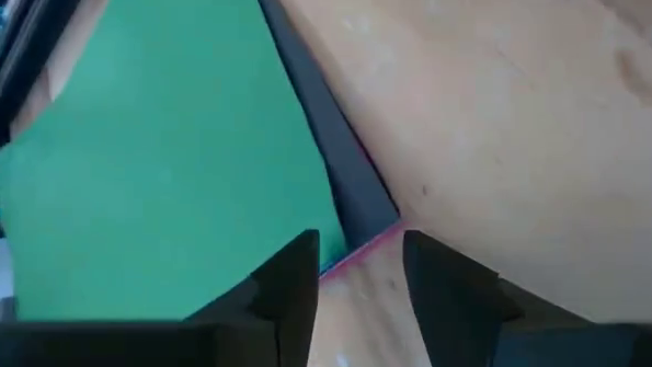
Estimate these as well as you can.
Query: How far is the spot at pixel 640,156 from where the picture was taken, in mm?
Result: 79
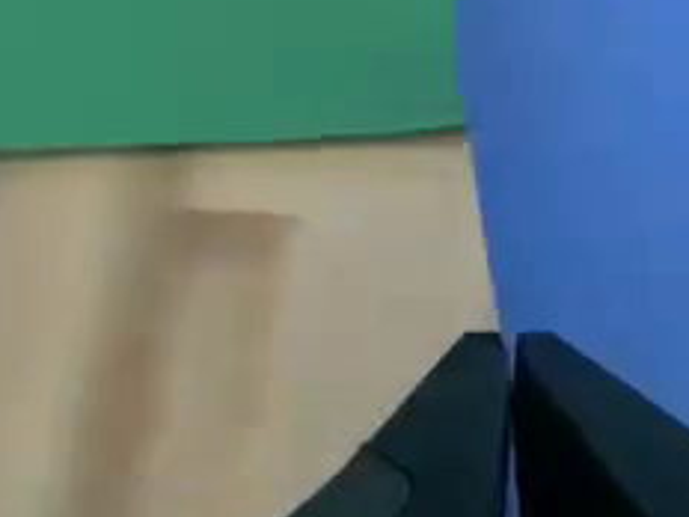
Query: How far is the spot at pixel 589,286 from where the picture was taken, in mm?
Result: 186
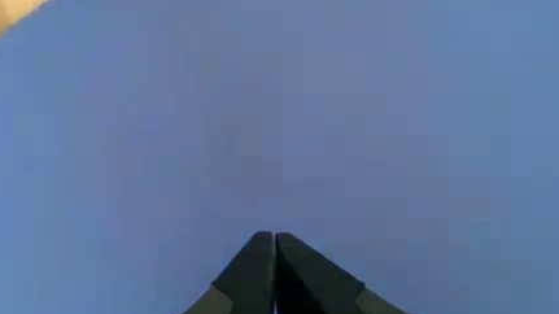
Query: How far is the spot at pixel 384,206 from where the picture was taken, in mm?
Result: 125
